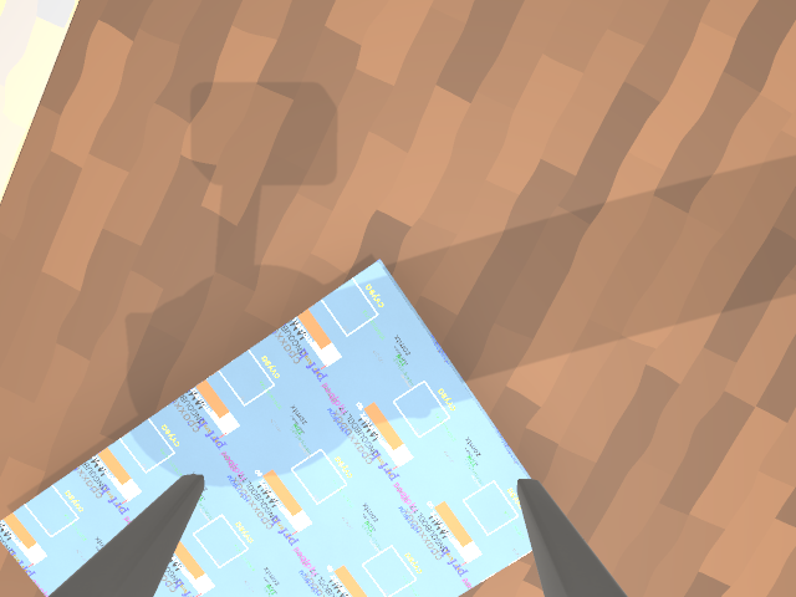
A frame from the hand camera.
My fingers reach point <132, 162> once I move 124 millimetres to the left, 74 millimetres up and 151 millimetres forward.
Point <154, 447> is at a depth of 254 millimetres.
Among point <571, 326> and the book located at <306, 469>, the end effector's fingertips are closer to the book located at <306, 469>.
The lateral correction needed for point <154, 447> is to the left.
